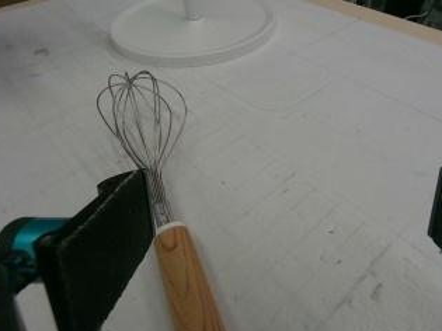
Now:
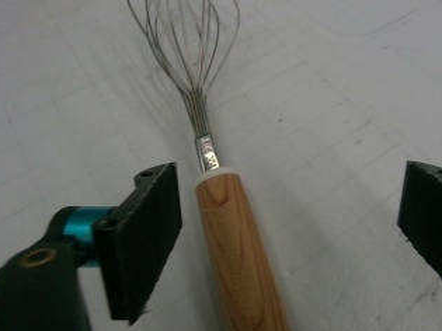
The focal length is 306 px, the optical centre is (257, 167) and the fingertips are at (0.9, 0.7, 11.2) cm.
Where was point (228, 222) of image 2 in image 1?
[177, 262]
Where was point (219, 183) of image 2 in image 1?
[170, 234]
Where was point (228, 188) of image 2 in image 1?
[176, 237]
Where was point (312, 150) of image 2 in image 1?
[249, 202]
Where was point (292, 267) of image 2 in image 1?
[235, 295]
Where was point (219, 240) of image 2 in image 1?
[170, 277]
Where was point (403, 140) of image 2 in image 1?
[321, 185]
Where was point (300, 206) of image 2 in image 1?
[241, 247]
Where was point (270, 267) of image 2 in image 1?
[212, 294]
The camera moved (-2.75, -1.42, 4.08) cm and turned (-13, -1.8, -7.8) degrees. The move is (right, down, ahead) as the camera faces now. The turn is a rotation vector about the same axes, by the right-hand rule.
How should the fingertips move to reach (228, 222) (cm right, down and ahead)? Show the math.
In image 1: (177, 262)
Lens distortion: small
Corrected for the turn = (177, 262) rotated by (13, 1.8, 7.8) degrees = (183, 179)
Parallax in x = 183 - 228 = -45 px
Pixels from centre = 183 - 257 = -74 px
Depth = (focal length · move right - pixels from centre · move ahead) / parallax = (306 · (-2.75) - (-74) · 4.08) / (-45) = (-841.5 - (-301.92)) / (-45) = -539.58 / (-45) = 12.0 cm
Right of the camera = (x - centre x) · depth / focal length = (228 - 257) · 12.0 / 306 = -1.1 cm
Down from the camera = (y - centre y) · depth / focal length = (222 - 167) · 12.0 / 306 = 2.2 cm
Offset = (right, down, depth) - fingertips = (-1.1, 2.2, 12.0) - (0.9, 0.7, 11.2) = (-2.0, 1.5, 0.8) cm
Is that point where the fingertips would close? maybe
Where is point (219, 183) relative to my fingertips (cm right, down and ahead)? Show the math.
In image 1: (170, 234)
Lens distortion: small
Corrected for the turn = (170, 234) rotated by (13, 1.8, 7.8) degrees = (178, 152)
Parallax in x = 178 - 219 = -41 px
Pixels from centre = 178 - 257 = -79 px
Depth = (focal length · move right - pixels from centre · move ahead) / parallax = (306 · (-2.75) - (-79) · 4.08) / (-41) = (-841.5 - (-322.32)) / (-41) = -519.18 / (-41) = 12.7 cm
Right of the camera = (x - centre x) · depth / focal length = (219 - 257) · 12.7 / 306 = -1.6 cm
Down from the camera = (y - centre y) · depth / focal length = (183 - 167) · 12.7 / 306 = 0.7 cm
Offset = (right, down, depth) - fingertips = (-1.6, 0.7, 12.7) - (0.9, 0.7, 11.2) = (-2.5, 0.0, 1.5) cm
Is that point where the fingertips would close? maybe
